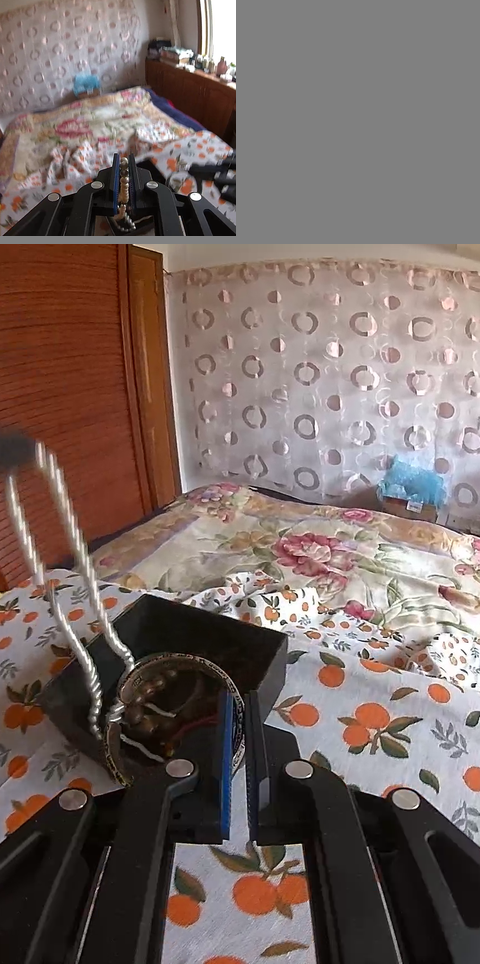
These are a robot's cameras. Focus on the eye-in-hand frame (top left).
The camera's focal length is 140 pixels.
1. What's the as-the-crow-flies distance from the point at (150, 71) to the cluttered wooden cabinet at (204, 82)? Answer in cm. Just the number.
99.6
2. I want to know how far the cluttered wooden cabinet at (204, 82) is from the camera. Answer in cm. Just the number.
121.8
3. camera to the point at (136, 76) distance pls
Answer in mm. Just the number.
2145
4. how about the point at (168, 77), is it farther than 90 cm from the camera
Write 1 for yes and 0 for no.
1
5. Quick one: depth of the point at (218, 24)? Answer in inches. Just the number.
46.0
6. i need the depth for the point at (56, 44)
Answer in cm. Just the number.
151.2
